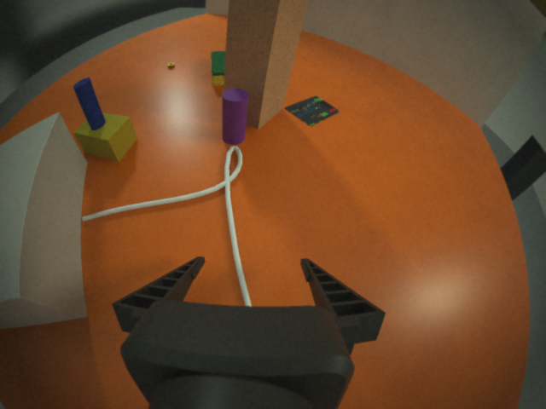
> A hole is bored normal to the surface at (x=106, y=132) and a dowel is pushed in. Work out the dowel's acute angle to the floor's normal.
approx. 0 degrees
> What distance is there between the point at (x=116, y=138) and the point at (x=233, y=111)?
approx. 14 centimeters
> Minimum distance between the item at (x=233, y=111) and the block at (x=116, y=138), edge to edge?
approx. 12 centimeters
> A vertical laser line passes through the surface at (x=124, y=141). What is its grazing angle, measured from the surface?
approx. 0 degrees
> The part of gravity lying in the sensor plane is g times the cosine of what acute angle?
approx. 57 degrees
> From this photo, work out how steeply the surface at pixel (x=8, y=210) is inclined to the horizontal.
approx. 0 degrees
